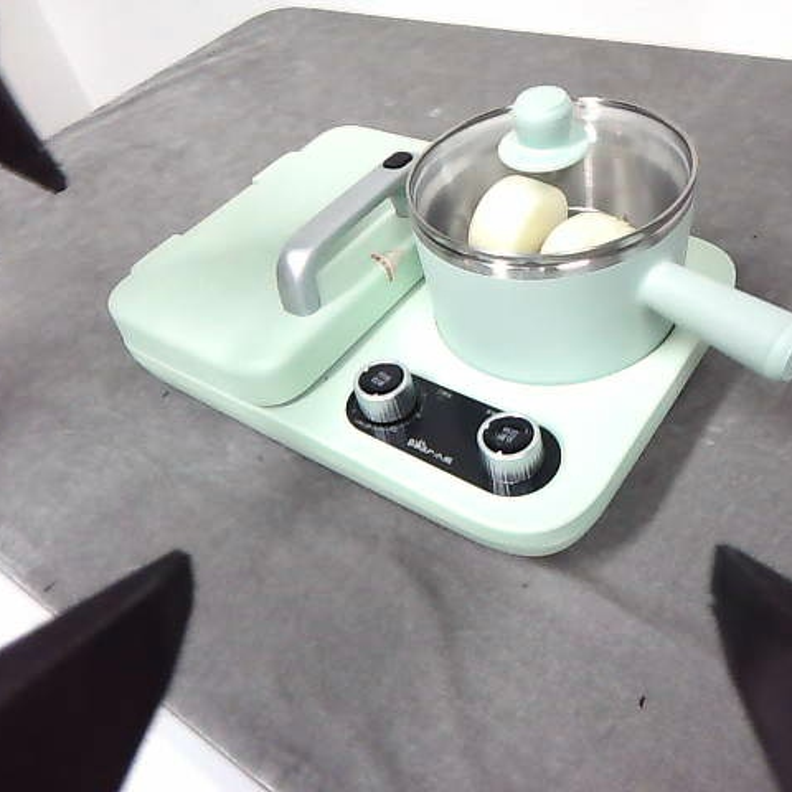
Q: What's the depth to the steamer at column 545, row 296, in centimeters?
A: 37.3 centimeters.
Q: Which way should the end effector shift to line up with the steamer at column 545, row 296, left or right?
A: Right.
